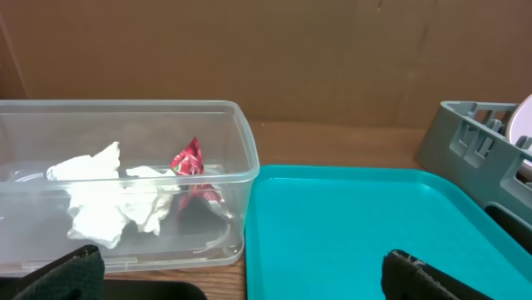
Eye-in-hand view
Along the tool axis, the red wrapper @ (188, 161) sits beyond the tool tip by 28.2 centimeters.
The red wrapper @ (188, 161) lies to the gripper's left.
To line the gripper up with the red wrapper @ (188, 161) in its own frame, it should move 7.7 centimeters to the left and 10.6 centimeters down.
